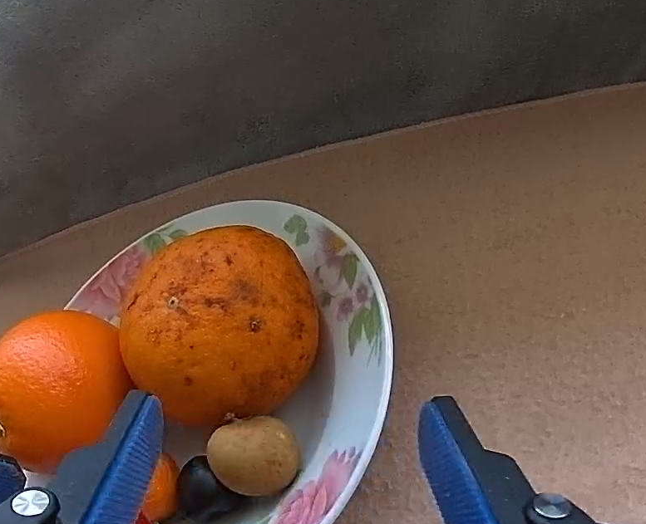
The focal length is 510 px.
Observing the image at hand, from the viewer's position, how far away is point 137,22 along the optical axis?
0.658 ft

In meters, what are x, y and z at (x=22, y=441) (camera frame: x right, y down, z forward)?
(-0.105, 0.063, 0.149)

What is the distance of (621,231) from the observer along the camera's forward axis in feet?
0.582

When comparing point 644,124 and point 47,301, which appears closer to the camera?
point 644,124

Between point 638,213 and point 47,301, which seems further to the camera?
point 47,301

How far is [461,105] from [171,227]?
155 millimetres

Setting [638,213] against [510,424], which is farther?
[638,213]

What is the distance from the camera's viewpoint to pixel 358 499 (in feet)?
0.522

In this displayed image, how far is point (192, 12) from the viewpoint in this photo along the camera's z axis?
198mm

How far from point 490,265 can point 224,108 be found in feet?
0.478

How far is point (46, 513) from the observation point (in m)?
0.068

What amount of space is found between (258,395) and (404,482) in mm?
57

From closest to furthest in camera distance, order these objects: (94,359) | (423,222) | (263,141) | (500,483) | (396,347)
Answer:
(500,483) → (94,359) → (396,347) → (423,222) → (263,141)

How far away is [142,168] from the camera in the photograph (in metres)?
0.275

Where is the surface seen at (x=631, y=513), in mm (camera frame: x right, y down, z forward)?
(95, 74, 120)

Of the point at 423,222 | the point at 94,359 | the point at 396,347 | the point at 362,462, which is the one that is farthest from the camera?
the point at 423,222

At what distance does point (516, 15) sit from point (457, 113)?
61 mm

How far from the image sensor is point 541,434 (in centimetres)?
15.0

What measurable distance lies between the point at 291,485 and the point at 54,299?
0.738 ft

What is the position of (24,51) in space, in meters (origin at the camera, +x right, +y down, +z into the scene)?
(-0.143, -0.104, 0.203)

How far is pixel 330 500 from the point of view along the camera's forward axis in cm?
13.4

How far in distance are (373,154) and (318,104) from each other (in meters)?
0.036

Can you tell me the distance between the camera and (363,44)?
212 millimetres
